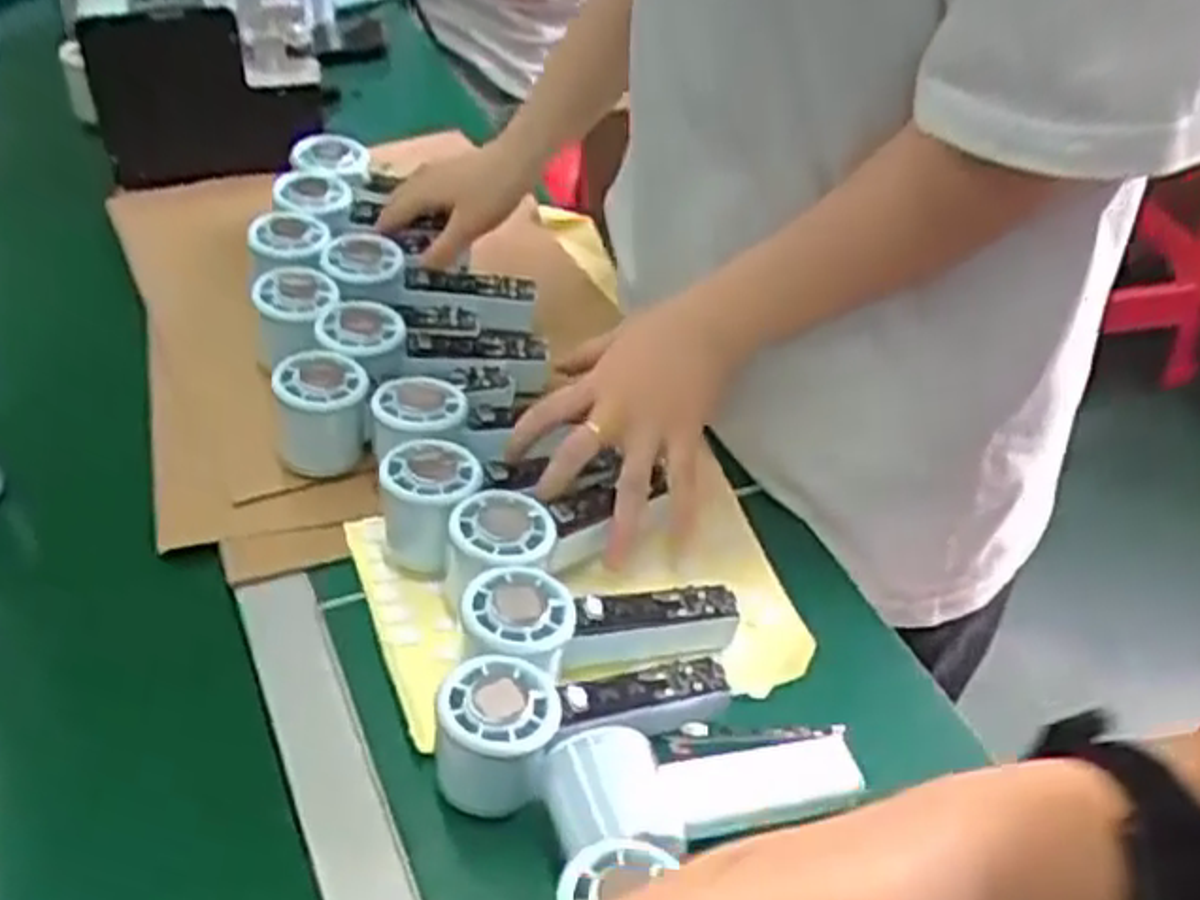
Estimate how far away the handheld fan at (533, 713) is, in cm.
56.4
